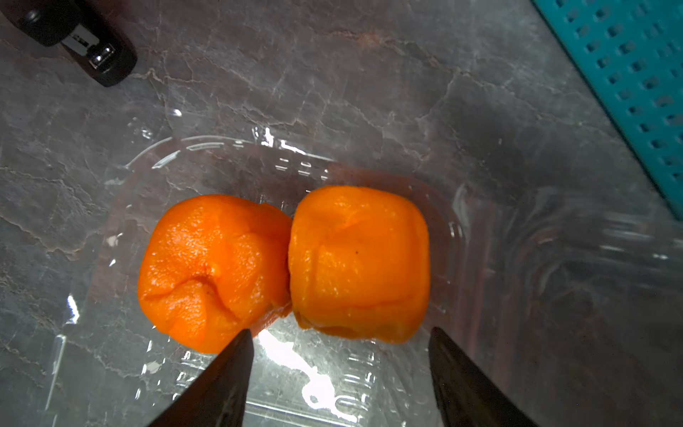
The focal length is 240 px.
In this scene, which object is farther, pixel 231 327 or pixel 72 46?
pixel 72 46

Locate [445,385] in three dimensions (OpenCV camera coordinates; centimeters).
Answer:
(3.7, 5.6, 8.2)

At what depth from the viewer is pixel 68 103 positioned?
0.170 m

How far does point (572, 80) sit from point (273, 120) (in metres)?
0.202

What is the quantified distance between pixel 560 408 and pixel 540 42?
218 millimetres

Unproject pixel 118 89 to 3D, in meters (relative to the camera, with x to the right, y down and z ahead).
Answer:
(-0.155, -0.080, 0.170)

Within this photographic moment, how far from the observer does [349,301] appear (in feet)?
0.305

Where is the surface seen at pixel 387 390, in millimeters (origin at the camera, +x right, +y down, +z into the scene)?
(31, 104, 148)

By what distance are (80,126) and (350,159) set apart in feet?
0.629

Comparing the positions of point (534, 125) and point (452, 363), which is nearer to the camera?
point (452, 363)

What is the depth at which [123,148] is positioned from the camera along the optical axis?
0.545 ft

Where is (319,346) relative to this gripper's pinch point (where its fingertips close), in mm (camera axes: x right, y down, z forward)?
(-12, 30, 56)

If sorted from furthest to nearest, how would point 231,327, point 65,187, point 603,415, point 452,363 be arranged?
point 65,187 → point 603,415 → point 231,327 → point 452,363

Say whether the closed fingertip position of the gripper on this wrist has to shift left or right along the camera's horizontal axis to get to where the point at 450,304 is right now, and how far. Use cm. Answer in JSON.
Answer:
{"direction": "right", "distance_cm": 7.1}

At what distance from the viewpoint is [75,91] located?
170mm

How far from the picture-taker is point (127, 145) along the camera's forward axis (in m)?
0.166

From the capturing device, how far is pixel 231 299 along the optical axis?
10.3cm

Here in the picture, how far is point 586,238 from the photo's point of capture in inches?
5.94

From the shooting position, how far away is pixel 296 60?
0.548ft

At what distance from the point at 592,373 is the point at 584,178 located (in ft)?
0.368

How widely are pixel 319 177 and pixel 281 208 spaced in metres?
0.032

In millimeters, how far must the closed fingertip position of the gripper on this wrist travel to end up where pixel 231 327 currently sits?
47

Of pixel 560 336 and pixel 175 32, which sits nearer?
pixel 560 336

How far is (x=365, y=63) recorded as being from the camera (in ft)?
0.542

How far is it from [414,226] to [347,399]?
0.381ft

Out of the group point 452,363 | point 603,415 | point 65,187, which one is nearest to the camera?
point 452,363

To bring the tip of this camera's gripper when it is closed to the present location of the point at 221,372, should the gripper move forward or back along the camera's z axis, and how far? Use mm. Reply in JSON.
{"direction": "back", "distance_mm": 22}
